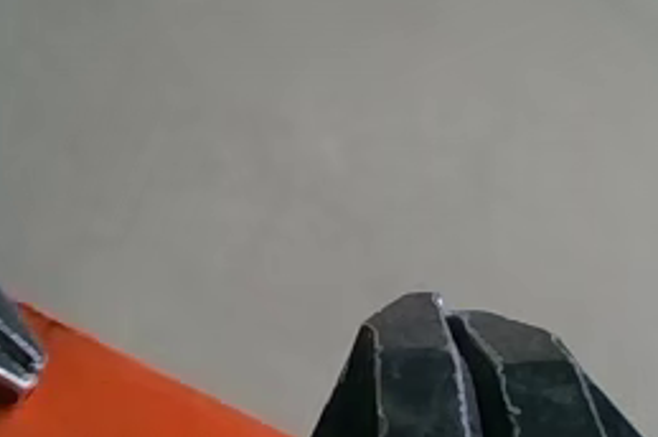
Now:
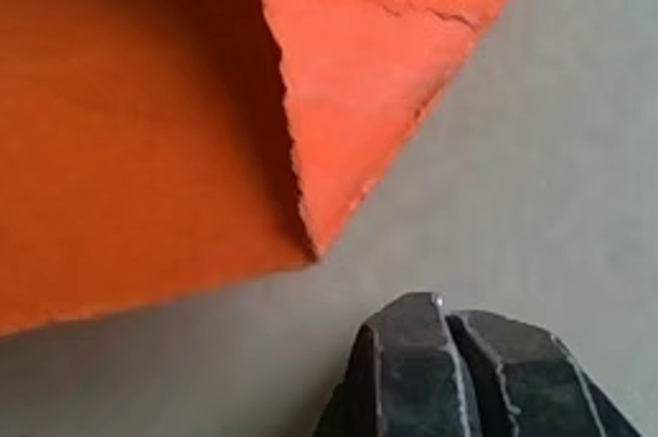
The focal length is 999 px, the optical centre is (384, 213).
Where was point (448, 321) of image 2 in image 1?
on the gripper
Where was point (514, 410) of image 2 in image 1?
on the gripper
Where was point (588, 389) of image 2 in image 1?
on the gripper
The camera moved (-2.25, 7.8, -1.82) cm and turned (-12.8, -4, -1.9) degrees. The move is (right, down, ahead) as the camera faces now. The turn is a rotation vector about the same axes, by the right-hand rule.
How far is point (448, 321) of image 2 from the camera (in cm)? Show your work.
Match in image 1: it moves with the camera, so can't triangulate
Depth ≈ 9.3 cm
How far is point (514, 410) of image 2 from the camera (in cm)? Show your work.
Match in image 1: it moves with the camera, so can't triangulate
Depth ≈ 7.2 cm
